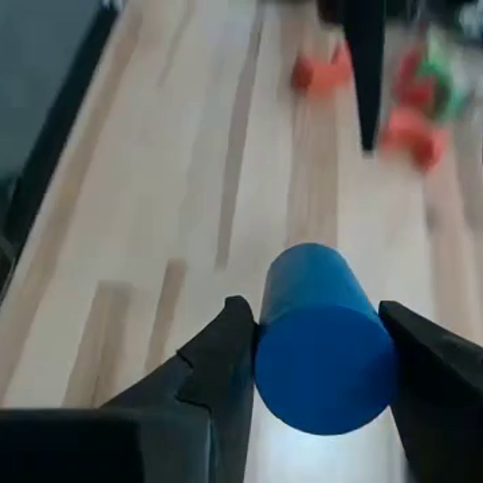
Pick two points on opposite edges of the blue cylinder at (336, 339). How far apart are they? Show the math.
Real size ≈ 2.6 cm
Edges: (260, 339), (391, 339)
Apparent size = 391 - 260 = 131 px
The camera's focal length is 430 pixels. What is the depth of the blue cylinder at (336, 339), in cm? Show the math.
Depth = focal length * real size / apparent size = 430 * 2.6 / 131 = 8.5 cm
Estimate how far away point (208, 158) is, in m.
0.37
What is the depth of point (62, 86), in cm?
36.6
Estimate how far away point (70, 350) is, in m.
0.28
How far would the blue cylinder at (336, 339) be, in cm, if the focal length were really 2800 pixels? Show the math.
Depth = focal length * real size / apparent size = 2800 * 2.6 / 131 = 55.6 cm
